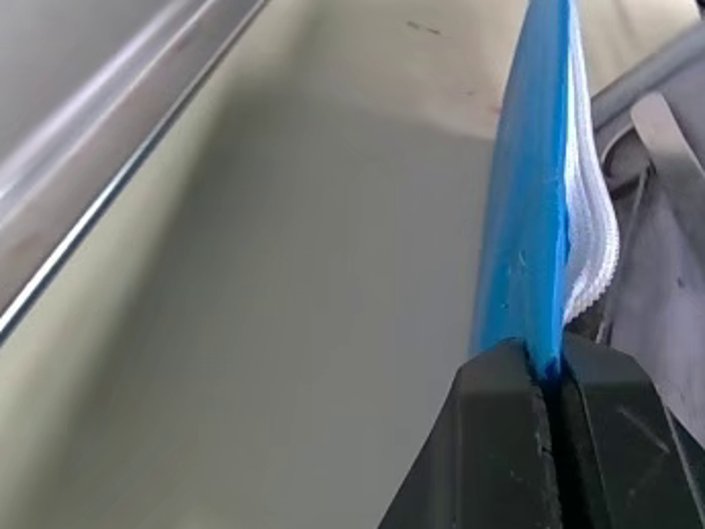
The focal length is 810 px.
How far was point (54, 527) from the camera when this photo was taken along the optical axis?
13.4 centimetres

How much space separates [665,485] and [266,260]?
0.14 metres

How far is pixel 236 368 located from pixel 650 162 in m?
0.12

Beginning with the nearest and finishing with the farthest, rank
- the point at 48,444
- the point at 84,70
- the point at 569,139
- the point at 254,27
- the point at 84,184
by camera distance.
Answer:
the point at 569,139
the point at 48,444
the point at 84,184
the point at 84,70
the point at 254,27

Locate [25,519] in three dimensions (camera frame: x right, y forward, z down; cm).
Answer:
(-5.1, 13.4, 4.1)

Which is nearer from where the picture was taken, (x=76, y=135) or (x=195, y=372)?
(x=195, y=372)

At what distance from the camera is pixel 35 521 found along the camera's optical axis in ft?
0.44

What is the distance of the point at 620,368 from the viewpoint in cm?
7.9

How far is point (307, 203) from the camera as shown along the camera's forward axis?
207mm

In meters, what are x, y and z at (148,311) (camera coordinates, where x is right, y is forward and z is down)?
(-0.041, 0.169, 0.010)

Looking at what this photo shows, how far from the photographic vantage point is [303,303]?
7.21 inches

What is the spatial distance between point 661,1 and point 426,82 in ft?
0.69

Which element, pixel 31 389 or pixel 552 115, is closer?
pixel 552 115

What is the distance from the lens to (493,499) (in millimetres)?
63

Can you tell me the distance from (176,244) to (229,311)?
2.1 cm

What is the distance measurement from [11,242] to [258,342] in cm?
5.1

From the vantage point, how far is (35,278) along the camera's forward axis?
6.14 inches

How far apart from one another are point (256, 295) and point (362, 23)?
0.454ft

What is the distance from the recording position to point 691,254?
0.18m

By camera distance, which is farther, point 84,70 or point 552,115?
point 84,70

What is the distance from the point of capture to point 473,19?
0.32m

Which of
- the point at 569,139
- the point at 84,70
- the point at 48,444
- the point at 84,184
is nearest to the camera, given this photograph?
the point at 569,139

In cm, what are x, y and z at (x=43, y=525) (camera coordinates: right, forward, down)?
(-4.9, 13.4, 4.2)
